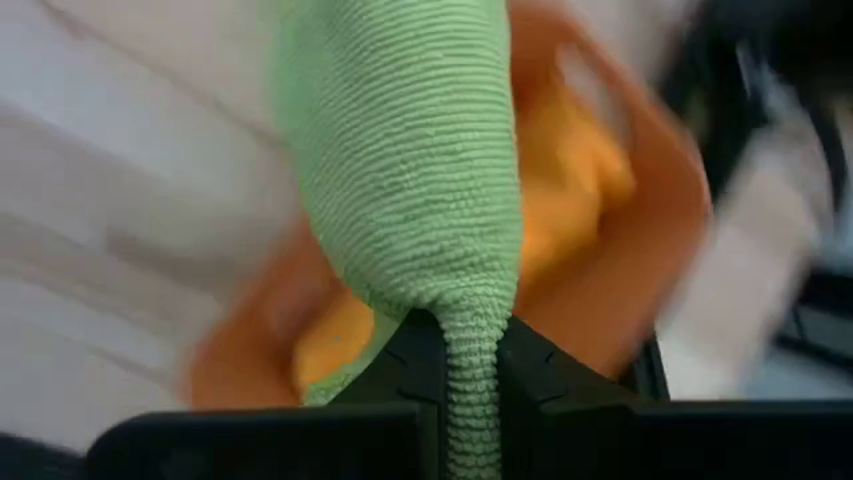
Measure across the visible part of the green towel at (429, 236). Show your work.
Real size ≈ 4.4 cm
Opposite edges: (322, 244), (520, 230)
Size in the image = √((520 − 322)² + (244 − 230)²) = 198 px
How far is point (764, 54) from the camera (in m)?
0.214
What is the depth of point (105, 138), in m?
0.197
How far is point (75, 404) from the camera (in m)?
0.209
